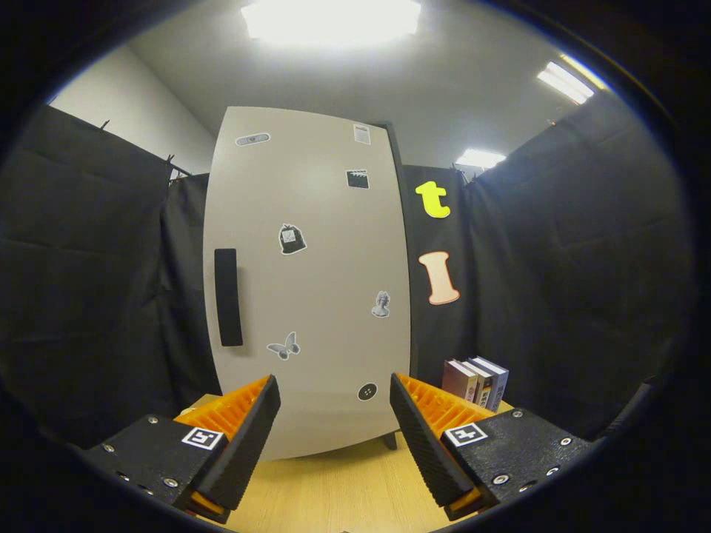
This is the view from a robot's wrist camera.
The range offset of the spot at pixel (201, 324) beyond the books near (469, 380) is 14.6 in.
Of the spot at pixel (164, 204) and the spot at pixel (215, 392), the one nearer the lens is the spot at pixel (215, 392).
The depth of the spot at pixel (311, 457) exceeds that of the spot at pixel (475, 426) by 12.5 in.
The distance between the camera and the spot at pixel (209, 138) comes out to 75.6 in.
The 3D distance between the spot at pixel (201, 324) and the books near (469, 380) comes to 40.4 in.
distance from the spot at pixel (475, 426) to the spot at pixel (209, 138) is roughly 116.9 in
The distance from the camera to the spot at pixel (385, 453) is 16.2 in.
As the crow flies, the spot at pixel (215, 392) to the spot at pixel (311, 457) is 26.5 in.
